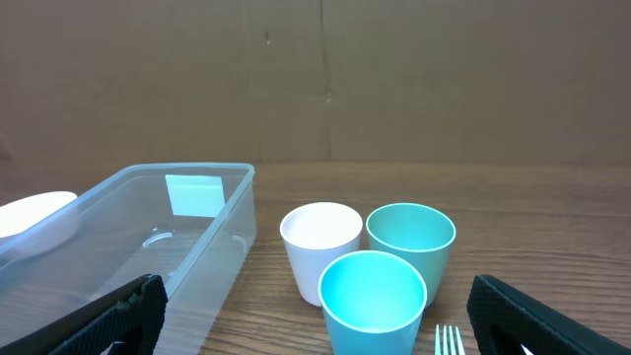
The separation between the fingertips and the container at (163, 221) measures 41.9 cm.
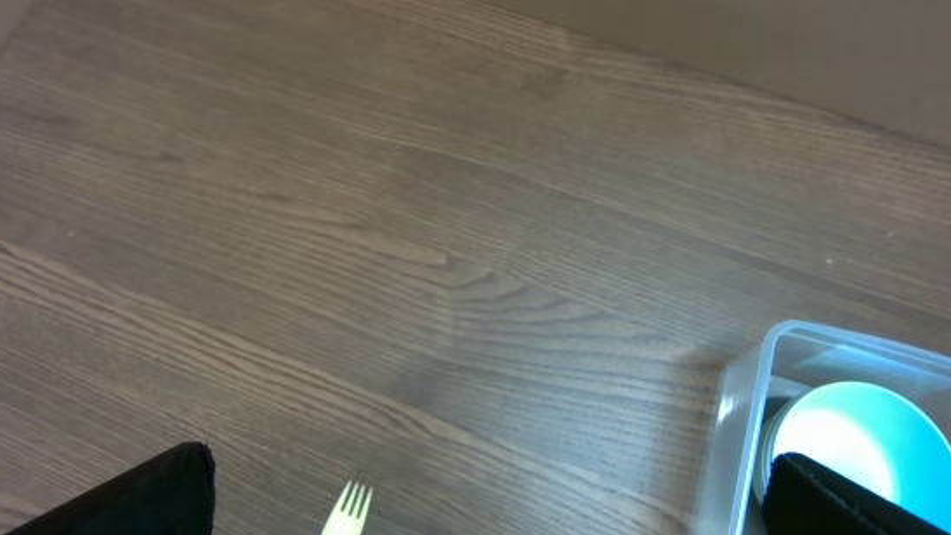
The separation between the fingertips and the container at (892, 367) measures 37.4 cm.
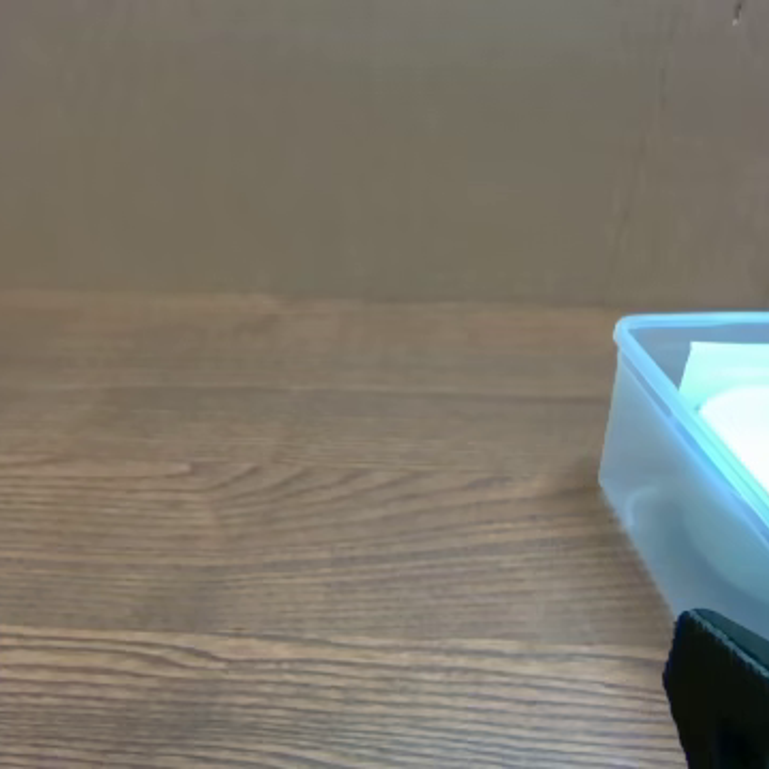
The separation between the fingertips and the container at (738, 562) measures 22.5 cm.
